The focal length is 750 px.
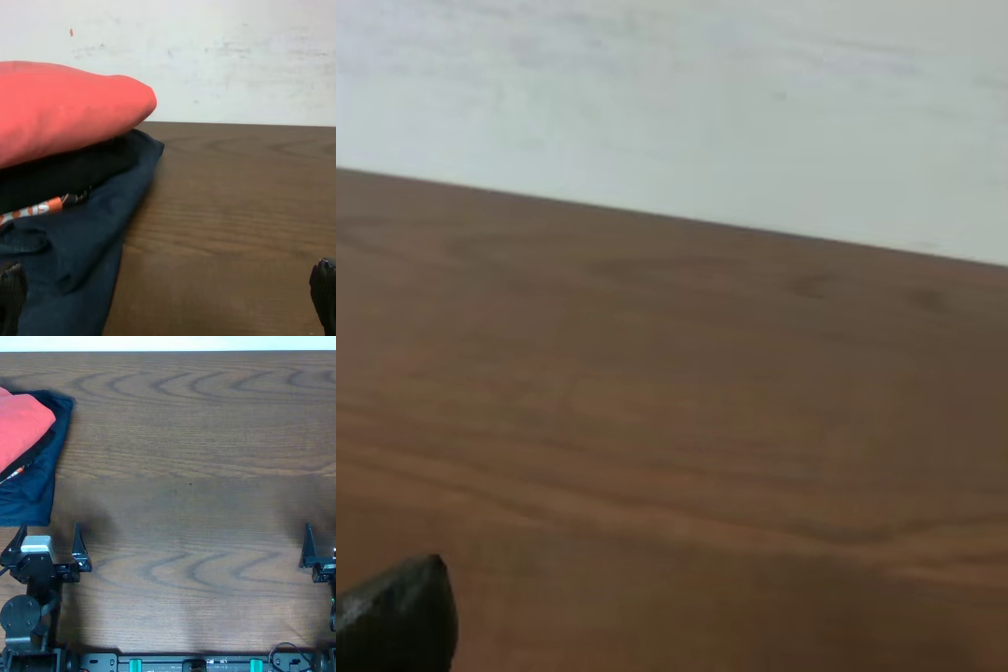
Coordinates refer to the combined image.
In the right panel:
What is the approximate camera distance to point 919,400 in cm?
41.0

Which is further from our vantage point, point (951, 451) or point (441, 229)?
point (441, 229)

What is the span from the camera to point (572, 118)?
23.47 inches

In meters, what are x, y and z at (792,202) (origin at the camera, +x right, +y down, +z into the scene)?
(0.096, -0.106, 0.589)

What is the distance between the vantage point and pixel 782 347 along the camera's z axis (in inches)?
17.81

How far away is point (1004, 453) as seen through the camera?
14.69 inches

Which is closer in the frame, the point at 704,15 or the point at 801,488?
the point at 801,488

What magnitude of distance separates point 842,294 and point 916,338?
0.067 m

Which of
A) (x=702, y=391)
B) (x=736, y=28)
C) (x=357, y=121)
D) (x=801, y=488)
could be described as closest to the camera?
(x=801, y=488)

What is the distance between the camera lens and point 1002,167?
537mm

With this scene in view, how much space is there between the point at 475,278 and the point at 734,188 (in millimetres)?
207

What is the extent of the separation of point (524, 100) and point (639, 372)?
27.9 cm

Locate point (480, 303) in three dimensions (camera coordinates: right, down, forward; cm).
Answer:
(-11.2, -1.9, 48.3)

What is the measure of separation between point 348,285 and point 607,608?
29.6 cm

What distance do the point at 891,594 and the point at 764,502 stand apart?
72mm

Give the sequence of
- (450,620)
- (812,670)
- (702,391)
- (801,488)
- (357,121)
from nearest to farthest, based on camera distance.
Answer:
(450,620)
(812,670)
(801,488)
(702,391)
(357,121)

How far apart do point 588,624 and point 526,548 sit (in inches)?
1.84

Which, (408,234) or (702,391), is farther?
(408,234)

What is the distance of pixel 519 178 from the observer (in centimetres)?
63.1

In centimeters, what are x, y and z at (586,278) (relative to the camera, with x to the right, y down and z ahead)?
(-5.4, -3.8, 51.7)

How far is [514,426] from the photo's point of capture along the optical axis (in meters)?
0.383

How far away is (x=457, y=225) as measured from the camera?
1.892 ft

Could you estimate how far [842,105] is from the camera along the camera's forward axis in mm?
543
